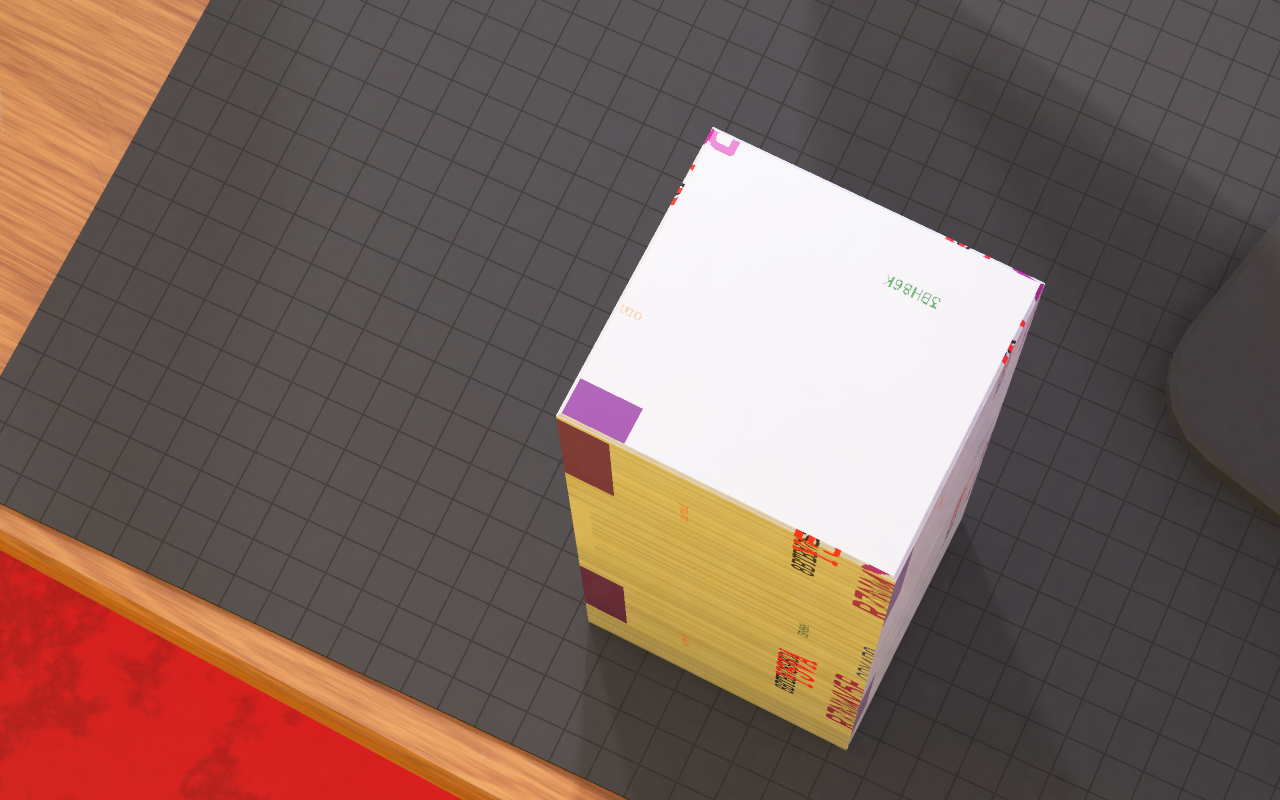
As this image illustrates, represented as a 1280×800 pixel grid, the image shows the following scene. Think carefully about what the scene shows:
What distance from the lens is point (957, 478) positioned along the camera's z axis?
2.009 ft

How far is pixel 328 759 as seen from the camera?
158.7 centimetres

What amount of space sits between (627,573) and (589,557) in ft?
0.034

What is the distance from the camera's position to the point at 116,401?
30.34 inches

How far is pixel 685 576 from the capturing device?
2.122 feet

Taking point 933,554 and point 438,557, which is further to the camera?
point 438,557

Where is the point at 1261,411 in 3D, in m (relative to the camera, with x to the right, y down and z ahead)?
(0.159, 0.003, 0.754)

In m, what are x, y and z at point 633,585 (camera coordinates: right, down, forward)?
(-0.002, 0.043, 0.683)

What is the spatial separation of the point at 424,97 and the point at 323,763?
33.35 inches

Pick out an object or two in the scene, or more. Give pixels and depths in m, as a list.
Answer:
- box (784, 432): 0.569 m

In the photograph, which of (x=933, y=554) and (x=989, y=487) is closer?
(x=933, y=554)

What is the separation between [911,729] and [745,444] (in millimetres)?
195

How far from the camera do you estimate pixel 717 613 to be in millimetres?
666

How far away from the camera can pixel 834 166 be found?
78.6 cm

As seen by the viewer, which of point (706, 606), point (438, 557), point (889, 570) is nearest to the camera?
point (889, 570)

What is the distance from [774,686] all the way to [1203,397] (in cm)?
14.0

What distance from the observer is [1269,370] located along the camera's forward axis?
0.757 m

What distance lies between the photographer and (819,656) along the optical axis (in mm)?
655
